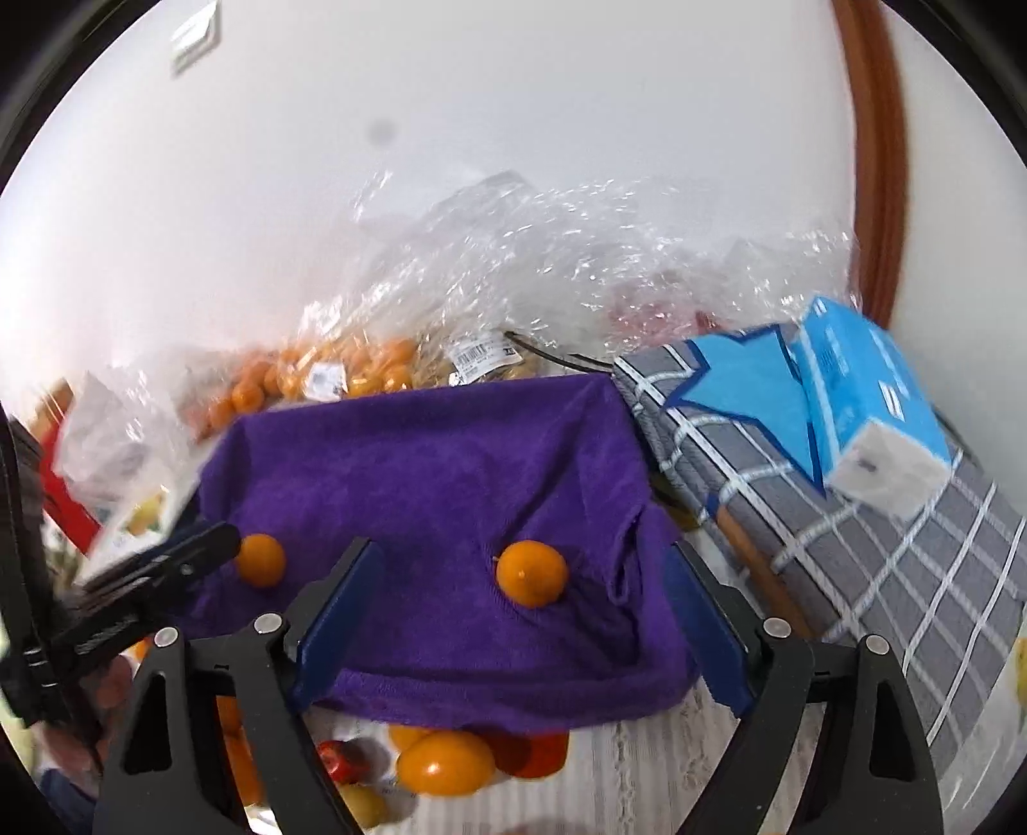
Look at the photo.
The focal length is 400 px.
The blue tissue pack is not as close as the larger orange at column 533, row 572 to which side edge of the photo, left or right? left
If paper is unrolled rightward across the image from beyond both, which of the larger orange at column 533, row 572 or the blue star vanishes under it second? the blue star
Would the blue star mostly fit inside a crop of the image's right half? yes
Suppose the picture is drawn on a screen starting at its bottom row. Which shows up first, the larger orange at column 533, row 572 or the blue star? the larger orange
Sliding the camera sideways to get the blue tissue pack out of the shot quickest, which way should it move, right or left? left
